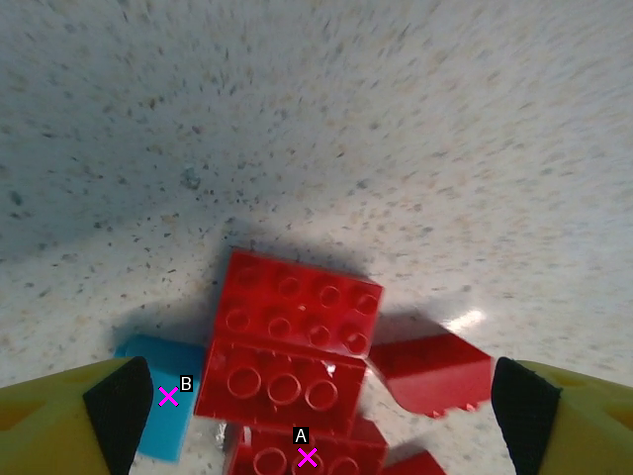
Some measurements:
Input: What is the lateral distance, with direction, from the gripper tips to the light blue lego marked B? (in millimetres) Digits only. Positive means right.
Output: -54
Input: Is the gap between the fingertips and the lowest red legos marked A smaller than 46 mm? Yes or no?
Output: no
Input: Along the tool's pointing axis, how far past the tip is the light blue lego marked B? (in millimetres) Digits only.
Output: 26
